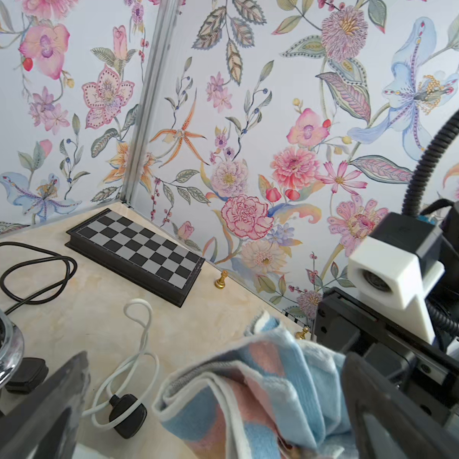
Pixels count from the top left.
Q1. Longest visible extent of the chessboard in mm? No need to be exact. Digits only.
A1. 317

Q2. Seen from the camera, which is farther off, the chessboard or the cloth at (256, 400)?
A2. chessboard

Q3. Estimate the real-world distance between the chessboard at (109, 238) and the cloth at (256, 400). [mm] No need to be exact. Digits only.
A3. 589

